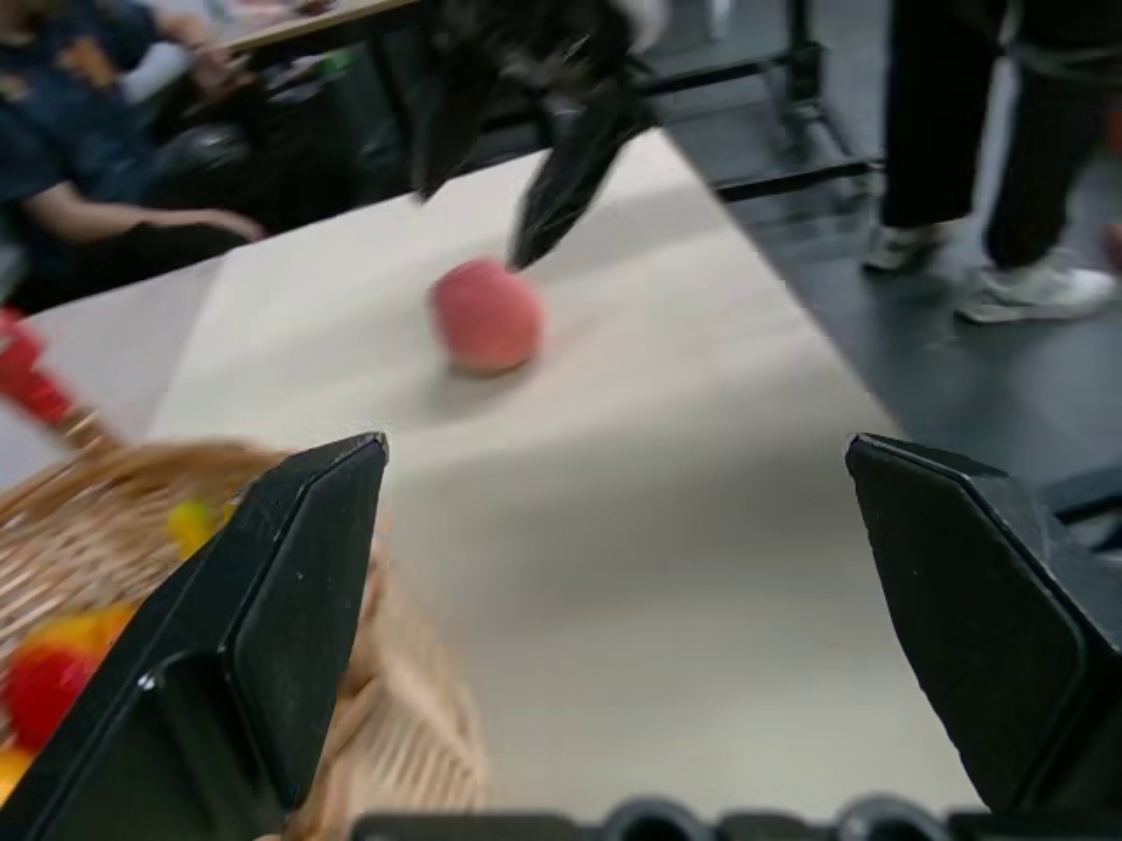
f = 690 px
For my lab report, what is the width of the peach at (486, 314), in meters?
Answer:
0.058 meters
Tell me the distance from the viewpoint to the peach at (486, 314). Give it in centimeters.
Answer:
36.8 centimeters
